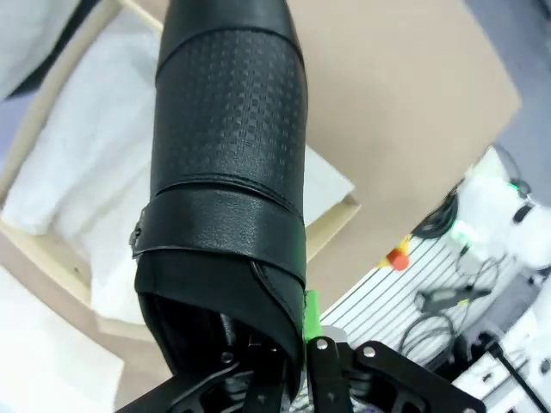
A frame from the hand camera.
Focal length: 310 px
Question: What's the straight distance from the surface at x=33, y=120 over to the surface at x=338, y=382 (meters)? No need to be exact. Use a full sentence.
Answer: The distance of the surface at x=33, y=120 from the surface at x=338, y=382 is about 0.39 meters.

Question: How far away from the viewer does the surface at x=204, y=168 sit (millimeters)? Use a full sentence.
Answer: In this image, the depth of the surface at x=204, y=168 is roughly 102 millimeters.

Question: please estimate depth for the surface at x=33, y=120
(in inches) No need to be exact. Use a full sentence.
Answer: In camera coordinates, the surface at x=33, y=120 has a depth of 11 inches.

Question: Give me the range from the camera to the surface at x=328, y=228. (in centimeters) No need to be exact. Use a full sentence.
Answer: The surface at x=328, y=228 lies at roughly 40 centimeters from the camera.

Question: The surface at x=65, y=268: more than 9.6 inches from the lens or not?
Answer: yes

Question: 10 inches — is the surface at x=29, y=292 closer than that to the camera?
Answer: no

